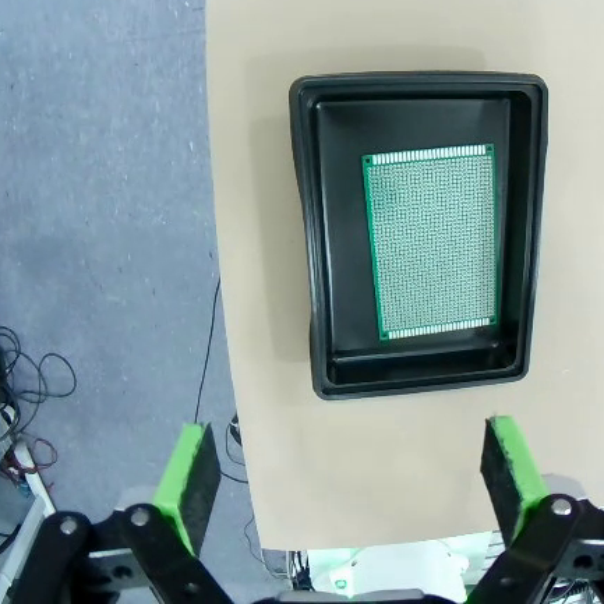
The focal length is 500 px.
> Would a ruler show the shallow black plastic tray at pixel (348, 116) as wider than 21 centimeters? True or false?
False
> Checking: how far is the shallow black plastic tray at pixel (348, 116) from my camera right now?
273 millimeters
